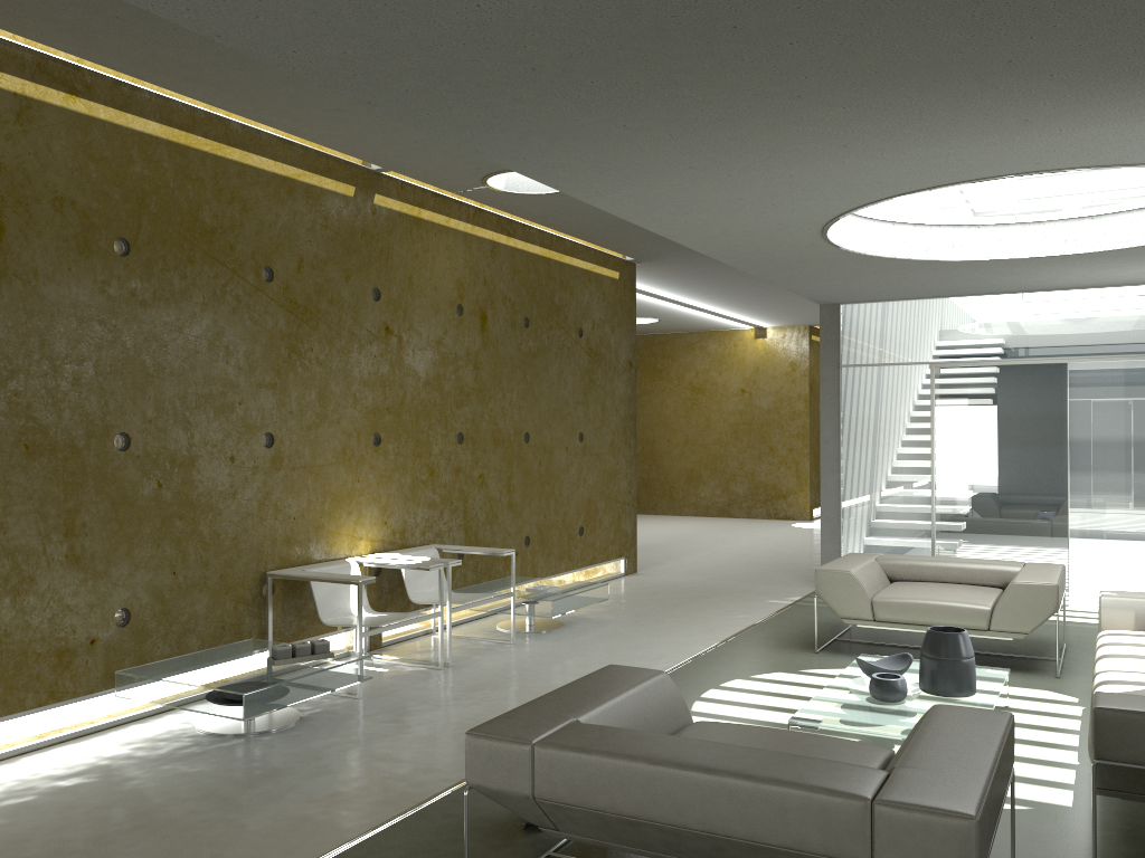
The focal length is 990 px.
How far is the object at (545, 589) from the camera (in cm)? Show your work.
Endpoints: (526, 590), (560, 587)
True size ≈ 25.9 cm
Apparent size = √((560 − 526)² + (590 − 587)²) = 34 px
Depth = focal length × true size ÷ apparent size = 990 × 25.9 ÷ 34 = 754.1 cm
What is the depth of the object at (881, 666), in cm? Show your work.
Endpoints: (857, 664), (913, 661)
True size ≈ 28.7 cm
Apparent size = √((913 − 857)² + (664 − 661)²) = 56 px
Depth = focal length × true size ÷ apparent size = 990 × 28.7 ÷ 56 = 507.4 cm
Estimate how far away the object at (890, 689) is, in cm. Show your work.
Endpoints: (869, 687), (907, 687)
True size ≈ 18.4 cm
Apparent size = 907 − 869 = 38 px
Depth = focal length × true size ÷ apparent size = 990 × 18.4 ÷ 38 = 479.4 cm
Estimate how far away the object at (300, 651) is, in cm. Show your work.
Endpoints: (269, 660), (332, 655)
True size ≈ 33.7 cm
Apparent size = √((332 − 269)² + (660 − 655)²) = 63 px
Depth = focal length × true size ÷ apparent size = 990 × 33.7 ÷ 63 = 529.6 cm
